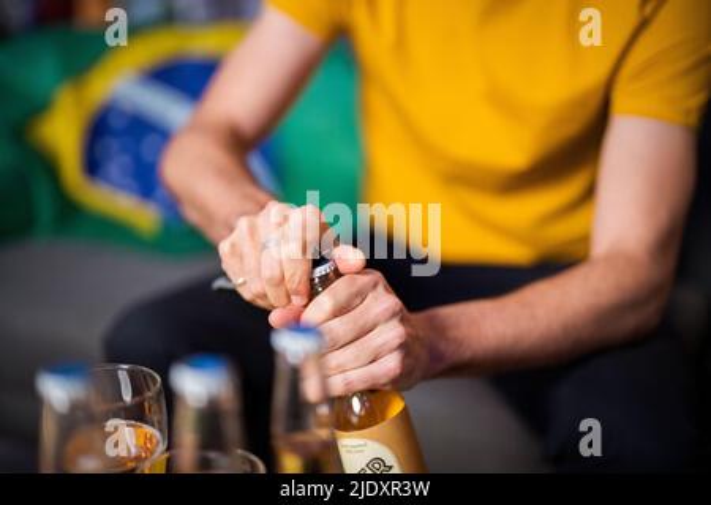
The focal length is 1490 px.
Which one is closer up, the blurred bottle in foreground located at (302, 406) or the beer bottle located at (370, 417)? Answer: the blurred bottle in foreground
Can you measure the bottle cap located at (201, 377) to the beer bottle located at (370, 417) in cm? Answer: 29.0 cm
Please report the distance between the lens and the bottle cap located at (201, 377). [cm] Answer: 101.5 cm
How wide should I open the fingers to get around the bottle cap located at (201, 377) in cm? Answer: 3.3 cm
How wide is the beer bottle located at (370, 417), so I know how far to open the claw in cm? Answer: 5.9 cm
